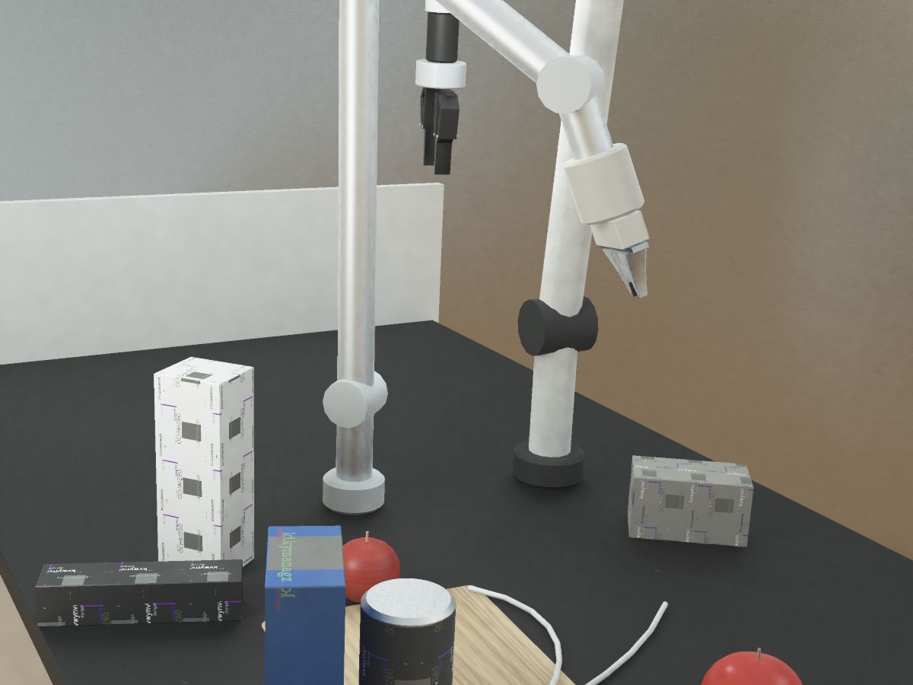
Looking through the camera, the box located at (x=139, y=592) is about 3.7 ft away.
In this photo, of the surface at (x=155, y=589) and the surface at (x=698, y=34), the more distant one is the surface at (x=698, y=34).
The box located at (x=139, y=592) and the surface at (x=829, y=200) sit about 8.5 ft from each other.
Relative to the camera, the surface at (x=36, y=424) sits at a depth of 5.4 ft.
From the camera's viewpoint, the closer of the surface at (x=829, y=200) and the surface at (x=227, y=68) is the surface at (x=829, y=200).
